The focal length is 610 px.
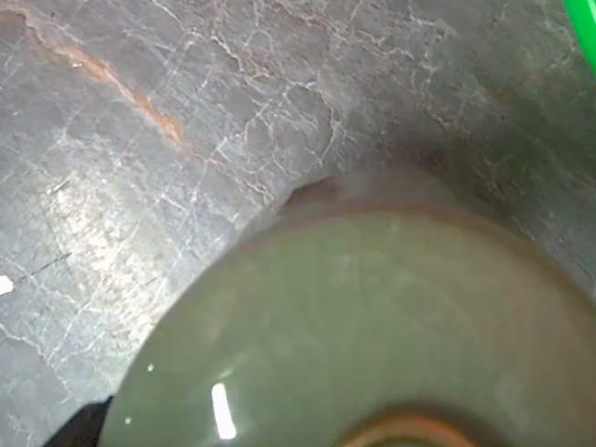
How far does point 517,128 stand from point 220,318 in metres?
0.151

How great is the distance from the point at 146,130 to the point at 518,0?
0.448 feet

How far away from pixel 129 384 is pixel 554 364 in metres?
0.054

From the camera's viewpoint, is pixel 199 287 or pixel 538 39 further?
pixel 538 39

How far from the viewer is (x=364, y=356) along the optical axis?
0.077m

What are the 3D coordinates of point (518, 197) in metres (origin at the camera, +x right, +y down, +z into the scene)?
(0.076, -0.009, 0.204)

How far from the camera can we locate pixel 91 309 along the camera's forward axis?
0.757ft

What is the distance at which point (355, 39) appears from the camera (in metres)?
0.205

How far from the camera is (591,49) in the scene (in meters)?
0.106

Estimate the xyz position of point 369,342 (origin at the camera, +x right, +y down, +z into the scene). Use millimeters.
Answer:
(9, 13, 77)

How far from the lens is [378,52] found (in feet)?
0.669

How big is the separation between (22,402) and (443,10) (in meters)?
0.192

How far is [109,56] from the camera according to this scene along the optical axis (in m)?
0.219

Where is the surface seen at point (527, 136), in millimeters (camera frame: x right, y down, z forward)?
(79, -28, 200)

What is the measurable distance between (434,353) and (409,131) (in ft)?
0.457

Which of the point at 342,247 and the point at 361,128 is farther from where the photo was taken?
the point at 361,128

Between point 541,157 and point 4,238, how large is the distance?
0.615 feet

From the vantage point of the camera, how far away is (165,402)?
85 mm

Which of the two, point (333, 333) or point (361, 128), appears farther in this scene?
point (361, 128)

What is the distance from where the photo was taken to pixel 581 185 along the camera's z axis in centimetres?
20.0

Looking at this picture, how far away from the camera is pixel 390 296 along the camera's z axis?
7.7 cm
